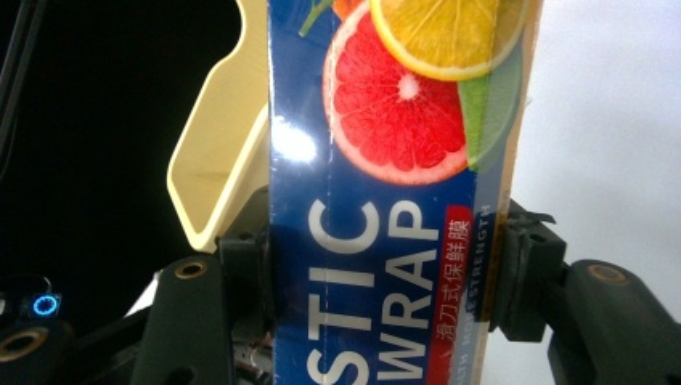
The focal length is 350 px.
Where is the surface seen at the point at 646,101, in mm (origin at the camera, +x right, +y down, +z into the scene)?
(202, -60, 227)

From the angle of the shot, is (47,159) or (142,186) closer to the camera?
(47,159)

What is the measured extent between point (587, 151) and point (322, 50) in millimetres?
250

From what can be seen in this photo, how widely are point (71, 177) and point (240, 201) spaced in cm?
90.9

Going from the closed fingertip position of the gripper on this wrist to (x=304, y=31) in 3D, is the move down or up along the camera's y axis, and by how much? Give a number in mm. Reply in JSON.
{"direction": "up", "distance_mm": 41}

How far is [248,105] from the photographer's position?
0.415 metres

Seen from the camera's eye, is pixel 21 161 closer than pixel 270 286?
No

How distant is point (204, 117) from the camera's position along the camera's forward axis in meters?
0.404

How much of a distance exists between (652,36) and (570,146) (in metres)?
0.085

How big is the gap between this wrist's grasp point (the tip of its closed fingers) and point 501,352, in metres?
0.214

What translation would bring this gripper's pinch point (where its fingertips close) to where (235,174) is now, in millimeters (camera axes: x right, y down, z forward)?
(-94, -24, 173)

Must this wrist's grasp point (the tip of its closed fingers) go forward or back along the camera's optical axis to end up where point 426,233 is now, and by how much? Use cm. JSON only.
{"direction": "back", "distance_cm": 3.8}

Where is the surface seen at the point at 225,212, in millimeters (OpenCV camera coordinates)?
(-95, 16, 292)

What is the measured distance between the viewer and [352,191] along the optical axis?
75mm

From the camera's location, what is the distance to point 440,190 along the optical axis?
7.2 centimetres

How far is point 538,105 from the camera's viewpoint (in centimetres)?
27.6

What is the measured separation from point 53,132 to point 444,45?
44.01 inches

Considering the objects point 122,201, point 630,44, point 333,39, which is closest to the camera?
point 333,39

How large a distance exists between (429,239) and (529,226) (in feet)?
0.085

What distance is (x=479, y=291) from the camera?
8.1 cm

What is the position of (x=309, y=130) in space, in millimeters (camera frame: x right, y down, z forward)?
(-6, -13, 74)

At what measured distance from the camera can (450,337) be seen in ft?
0.263

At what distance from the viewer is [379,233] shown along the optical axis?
0.076 m

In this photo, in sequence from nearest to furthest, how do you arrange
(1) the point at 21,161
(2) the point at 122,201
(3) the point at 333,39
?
(3) the point at 333,39 → (1) the point at 21,161 → (2) the point at 122,201

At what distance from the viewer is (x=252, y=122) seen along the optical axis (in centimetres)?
42.6

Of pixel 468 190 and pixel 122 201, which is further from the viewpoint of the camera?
pixel 122 201

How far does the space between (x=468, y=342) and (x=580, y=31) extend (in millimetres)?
288
